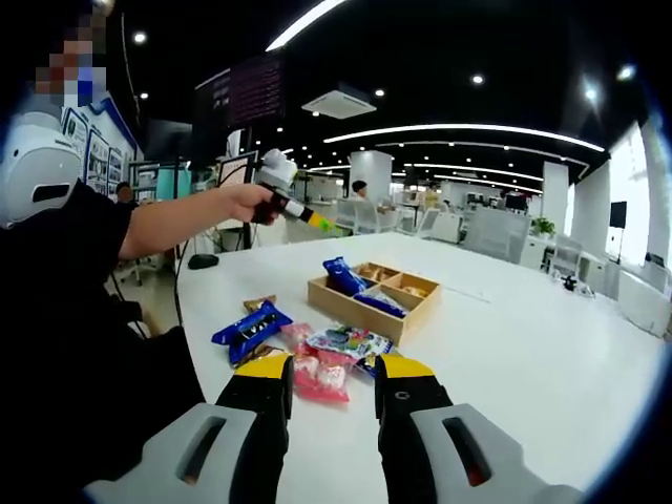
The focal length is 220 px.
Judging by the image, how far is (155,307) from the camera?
150.8 cm

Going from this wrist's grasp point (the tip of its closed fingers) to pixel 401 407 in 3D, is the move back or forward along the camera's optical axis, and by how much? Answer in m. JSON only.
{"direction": "back", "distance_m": 0.066}

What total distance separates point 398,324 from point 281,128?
18.080ft

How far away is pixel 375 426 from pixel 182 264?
26.52 inches

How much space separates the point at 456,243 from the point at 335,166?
3610mm

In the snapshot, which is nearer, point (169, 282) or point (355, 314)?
point (355, 314)

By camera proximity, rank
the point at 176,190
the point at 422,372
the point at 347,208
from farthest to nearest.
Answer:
the point at 347,208 → the point at 176,190 → the point at 422,372

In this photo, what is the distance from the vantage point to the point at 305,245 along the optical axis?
88.5 cm

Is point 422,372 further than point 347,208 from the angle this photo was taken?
No

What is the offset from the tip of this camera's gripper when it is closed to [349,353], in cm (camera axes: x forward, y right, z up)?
(12.6, 0.7, -6.5)

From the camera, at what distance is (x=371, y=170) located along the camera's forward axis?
16.701ft

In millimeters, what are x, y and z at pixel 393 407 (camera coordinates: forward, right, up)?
(63, 21, -54)

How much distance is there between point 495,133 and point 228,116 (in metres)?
4.918

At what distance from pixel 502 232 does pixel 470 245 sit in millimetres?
241

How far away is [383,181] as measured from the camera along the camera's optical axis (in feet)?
17.391

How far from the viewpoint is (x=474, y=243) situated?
1.224m

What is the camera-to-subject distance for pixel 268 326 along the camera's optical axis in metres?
0.294

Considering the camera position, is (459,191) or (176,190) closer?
(176,190)

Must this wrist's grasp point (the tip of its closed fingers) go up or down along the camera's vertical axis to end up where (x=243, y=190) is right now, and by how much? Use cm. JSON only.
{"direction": "up", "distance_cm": 17.9}

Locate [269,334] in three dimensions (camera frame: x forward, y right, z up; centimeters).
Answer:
(29.4, -9.3, -11.4)

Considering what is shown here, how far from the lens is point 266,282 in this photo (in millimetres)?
508

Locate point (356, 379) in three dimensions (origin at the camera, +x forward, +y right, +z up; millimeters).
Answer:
(241, 27, -153)

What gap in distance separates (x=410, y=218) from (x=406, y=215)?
0.084 meters

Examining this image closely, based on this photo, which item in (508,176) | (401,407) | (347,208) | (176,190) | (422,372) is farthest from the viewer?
(508,176)

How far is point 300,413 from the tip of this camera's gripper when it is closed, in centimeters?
13.3

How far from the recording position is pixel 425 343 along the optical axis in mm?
310

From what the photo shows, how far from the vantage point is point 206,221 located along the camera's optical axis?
1.190 ft
